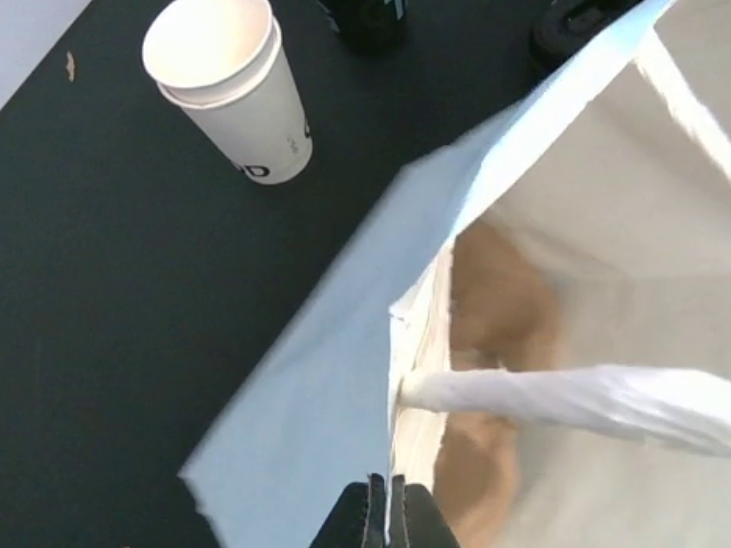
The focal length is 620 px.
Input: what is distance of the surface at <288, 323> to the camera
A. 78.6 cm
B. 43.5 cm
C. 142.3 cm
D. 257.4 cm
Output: B.
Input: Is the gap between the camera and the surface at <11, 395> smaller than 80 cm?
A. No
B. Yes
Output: B.
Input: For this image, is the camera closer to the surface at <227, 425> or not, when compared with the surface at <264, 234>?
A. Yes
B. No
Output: A.
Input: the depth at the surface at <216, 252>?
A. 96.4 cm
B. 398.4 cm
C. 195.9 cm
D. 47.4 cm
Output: D.
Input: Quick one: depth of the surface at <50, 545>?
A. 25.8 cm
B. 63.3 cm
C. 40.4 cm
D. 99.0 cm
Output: C.
